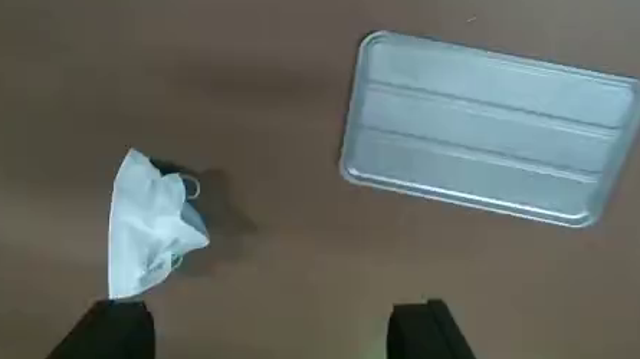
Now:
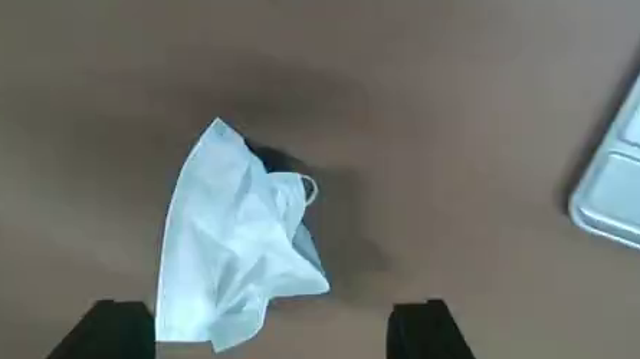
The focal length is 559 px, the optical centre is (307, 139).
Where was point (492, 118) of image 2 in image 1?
[287, 123]
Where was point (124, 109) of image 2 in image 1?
[72, 152]
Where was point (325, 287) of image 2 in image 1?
[206, 242]
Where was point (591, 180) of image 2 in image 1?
[349, 152]
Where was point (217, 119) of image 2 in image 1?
[132, 149]
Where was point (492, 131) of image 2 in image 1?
[289, 131]
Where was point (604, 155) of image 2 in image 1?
[351, 135]
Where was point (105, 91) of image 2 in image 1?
[58, 142]
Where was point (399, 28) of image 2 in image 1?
[222, 79]
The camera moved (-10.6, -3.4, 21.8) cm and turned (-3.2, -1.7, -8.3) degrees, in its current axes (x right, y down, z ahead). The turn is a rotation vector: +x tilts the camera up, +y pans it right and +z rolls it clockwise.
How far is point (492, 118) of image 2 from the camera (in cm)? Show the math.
In image 1: (287, 123)
Lens distortion: small
Corrected for the turn = (287, 123) rotated by (3.2, 1.7, 8.3) degrees = (308, 90)
Parallax in x = 308 − 492 = -184 px
Pixels from centre = 308 − 307 = 1 px
Depth = (focal length × move right − pixels from centre × move ahead) / parallax = (559 × (-10.6) − 1 × 21.8) / (-184) = (-5925.4 − 21.8) / (-184) = -5947.2 / (-184) = 32.3 cm
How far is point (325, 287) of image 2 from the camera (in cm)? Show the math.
In image 1: (206, 242)
Lens distortion: small
Corrected for the turn = (206, 242) rotated by (3.2, 1.7, 8.3) degrees = (212, 195)
Parallax in x = 212 − 325 = -113 px
Pixels from centre = 212 − 307 = -95 px
Depth = (focal length × move right − pixels from centre × move ahead) / parallax = (559 × (-10.6) − (-95) × 21.8) / (-113) = (-5925.4 − (-2071)) / (-113) = -3854.4 / (-113) = 34.1 cm
